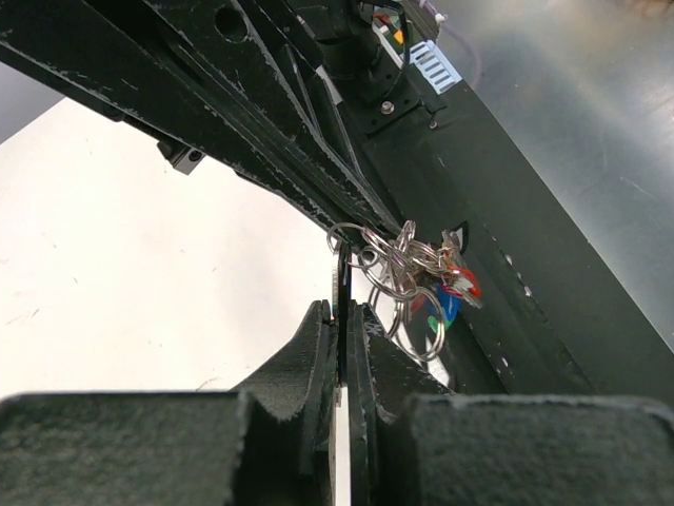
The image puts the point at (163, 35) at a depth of 12.6cm.
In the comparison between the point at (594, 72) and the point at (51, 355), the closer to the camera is the point at (594, 72).
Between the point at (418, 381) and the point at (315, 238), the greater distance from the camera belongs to the point at (315, 238).
